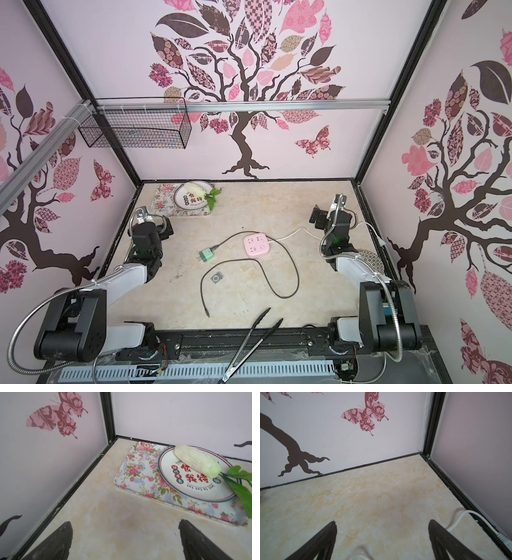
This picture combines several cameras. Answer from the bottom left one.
the plate at <197, 488> forward separation from the fingertips along the approach axis ... 6.4 inches
sideways offset of the plate at <197, 488> from fingertips ... right 7.1 inches
gripper advance to level with the floral tray at <136, 476> ... 8.4 inches
tool tip to the pale vegetable at <196, 461> along axis ... 8.3 inches
the floral tray at <136, 476> horizontal side vs hand ... right
